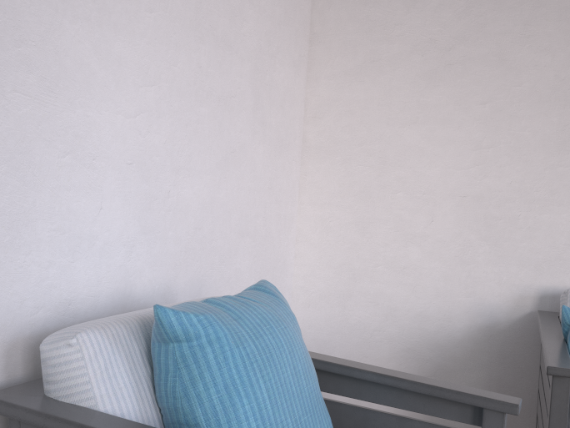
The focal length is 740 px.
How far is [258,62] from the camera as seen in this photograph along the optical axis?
253 cm

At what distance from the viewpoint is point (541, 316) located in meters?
2.69

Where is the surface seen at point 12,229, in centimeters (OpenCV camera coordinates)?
(-49, 3, 135)

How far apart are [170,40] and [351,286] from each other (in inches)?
58.8

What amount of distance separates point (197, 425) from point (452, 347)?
73.5 inches

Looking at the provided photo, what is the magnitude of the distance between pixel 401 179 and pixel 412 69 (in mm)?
447

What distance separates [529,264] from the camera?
9.36 feet

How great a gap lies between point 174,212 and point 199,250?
216 mm

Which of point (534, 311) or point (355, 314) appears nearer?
point (534, 311)

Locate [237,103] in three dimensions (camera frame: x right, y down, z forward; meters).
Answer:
(-0.15, -0.36, 2.37)

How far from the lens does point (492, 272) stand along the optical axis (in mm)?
2893

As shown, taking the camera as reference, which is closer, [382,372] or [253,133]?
[382,372]

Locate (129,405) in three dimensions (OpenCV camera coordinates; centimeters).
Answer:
(-27, 33, 128)

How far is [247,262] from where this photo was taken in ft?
8.44

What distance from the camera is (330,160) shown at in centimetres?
308

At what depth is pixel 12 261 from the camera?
1350mm

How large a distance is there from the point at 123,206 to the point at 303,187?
1.47 m

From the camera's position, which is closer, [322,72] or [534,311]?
[534,311]

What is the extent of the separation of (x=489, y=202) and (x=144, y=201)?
1.57 metres

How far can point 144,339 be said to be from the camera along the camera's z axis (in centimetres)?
139

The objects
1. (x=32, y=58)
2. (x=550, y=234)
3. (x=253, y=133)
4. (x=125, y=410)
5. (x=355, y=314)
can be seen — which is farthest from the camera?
(x=355, y=314)

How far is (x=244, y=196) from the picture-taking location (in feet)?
8.18

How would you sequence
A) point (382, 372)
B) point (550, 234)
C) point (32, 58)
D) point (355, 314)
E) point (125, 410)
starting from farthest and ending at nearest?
point (355, 314) → point (550, 234) → point (382, 372) → point (32, 58) → point (125, 410)
